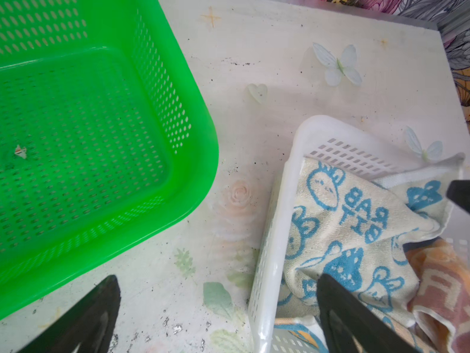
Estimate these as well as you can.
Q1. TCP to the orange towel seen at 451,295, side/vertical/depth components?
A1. Right: 28.0 cm / down: 14.3 cm / forward: 8.9 cm

